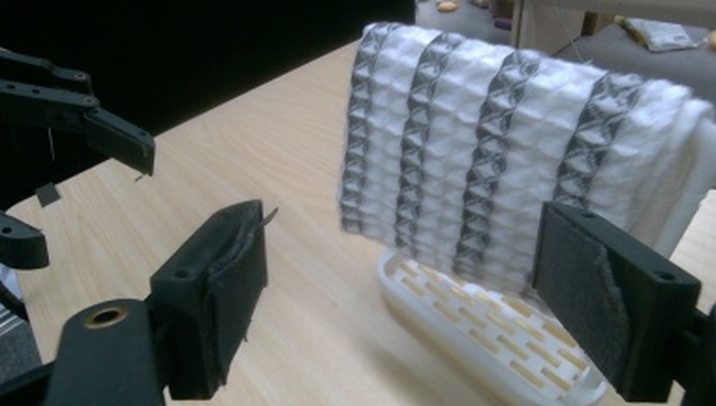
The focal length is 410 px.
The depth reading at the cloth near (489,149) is 17 cm.
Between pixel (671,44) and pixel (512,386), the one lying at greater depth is pixel (671,44).
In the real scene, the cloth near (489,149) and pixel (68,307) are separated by 37 cm, point to point.
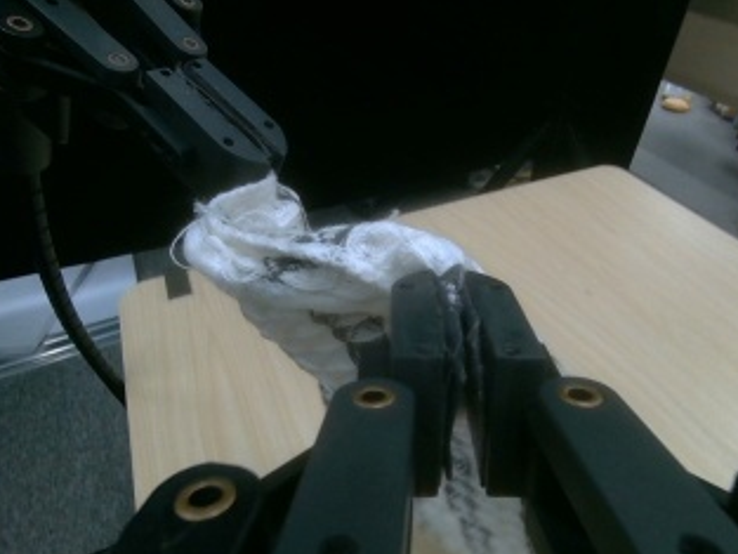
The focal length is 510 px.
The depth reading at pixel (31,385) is 118 cm.
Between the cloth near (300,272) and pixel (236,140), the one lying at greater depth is pixel (236,140).
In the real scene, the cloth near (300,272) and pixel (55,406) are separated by 125 cm, point to point.
